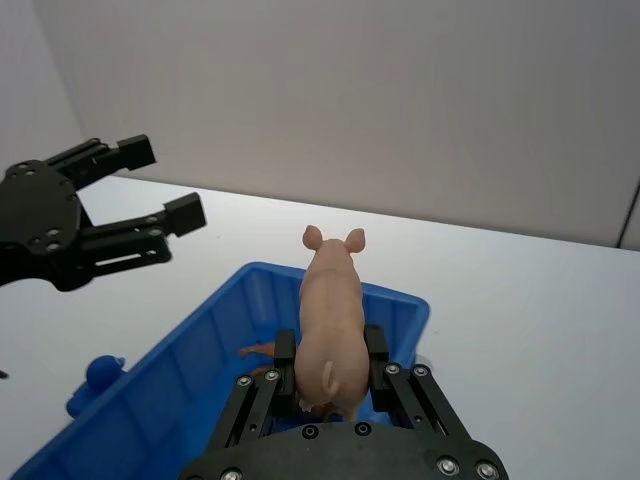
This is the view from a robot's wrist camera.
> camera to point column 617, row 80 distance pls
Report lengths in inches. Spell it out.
sixteen inches
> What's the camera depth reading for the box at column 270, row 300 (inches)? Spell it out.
fifteen inches
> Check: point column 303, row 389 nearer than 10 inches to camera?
yes
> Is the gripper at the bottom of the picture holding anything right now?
Yes, it has a toy pig between its fingers.
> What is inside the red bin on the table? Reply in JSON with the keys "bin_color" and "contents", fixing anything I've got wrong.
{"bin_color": "blue, not red", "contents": "something brownish-orange, only partly visible"}
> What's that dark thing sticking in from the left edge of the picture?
It's another black robot gripper with two open fingers.
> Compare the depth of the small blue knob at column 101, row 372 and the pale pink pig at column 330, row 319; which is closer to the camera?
the pale pink pig
